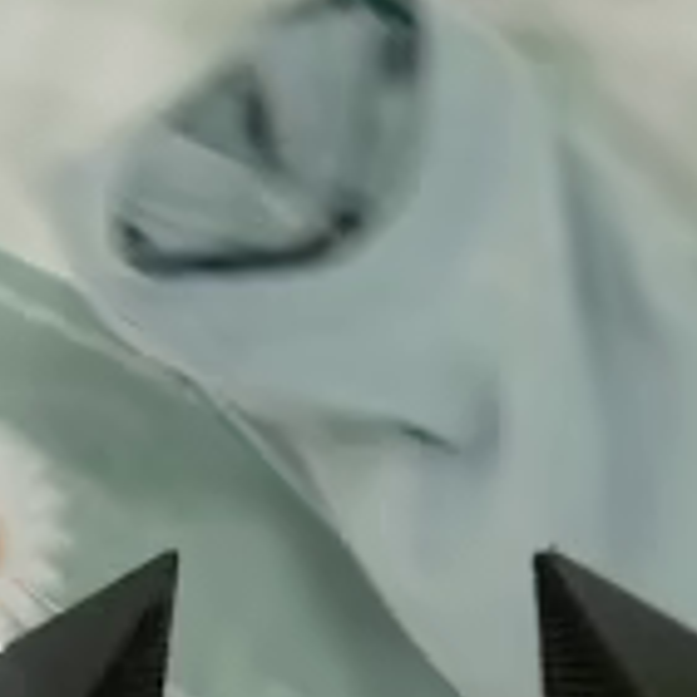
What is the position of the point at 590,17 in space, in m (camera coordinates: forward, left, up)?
(0.382, -0.081, 0.111)

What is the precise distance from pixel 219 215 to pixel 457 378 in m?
0.122

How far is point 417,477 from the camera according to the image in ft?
1.284

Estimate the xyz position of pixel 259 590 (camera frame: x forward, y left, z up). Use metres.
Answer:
(0.434, 0.034, -0.093)

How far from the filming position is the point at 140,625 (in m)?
0.168

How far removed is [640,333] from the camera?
1.191 ft

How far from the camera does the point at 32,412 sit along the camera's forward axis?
1.670ft

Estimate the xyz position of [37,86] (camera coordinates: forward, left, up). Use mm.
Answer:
(528, 144, 122)

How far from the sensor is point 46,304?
0.510 m

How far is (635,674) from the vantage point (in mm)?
148

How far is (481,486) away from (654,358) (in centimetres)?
7.0

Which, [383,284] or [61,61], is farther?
[61,61]

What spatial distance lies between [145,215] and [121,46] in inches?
3.58

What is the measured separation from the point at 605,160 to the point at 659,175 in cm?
1.9

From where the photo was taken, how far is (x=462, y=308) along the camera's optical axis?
388 mm

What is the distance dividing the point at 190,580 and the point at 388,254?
156 millimetres

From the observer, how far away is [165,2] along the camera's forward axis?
49.1cm

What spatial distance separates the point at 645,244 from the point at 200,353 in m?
0.169

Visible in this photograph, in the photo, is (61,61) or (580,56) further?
(61,61)

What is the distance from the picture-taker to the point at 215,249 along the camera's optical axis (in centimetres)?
44.2
